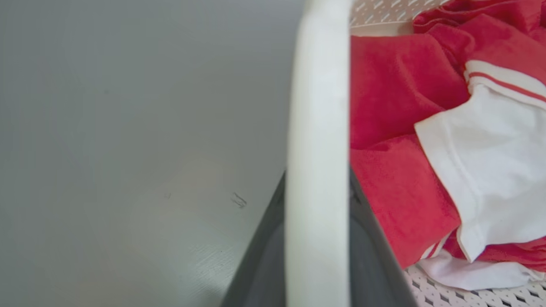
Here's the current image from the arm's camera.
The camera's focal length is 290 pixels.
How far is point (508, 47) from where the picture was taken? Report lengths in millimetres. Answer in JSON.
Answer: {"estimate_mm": 135}
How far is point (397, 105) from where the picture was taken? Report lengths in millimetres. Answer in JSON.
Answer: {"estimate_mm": 148}
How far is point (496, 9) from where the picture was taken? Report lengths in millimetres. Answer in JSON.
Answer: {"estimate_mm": 144}
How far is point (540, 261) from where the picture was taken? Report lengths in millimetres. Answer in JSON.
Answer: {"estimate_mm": 156}
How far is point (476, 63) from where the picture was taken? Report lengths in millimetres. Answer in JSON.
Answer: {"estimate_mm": 135}
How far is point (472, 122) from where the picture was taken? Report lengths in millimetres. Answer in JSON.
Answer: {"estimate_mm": 130}
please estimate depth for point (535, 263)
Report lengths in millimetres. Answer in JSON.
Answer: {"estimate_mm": 157}
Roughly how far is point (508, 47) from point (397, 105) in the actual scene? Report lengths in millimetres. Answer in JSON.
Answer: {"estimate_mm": 66}
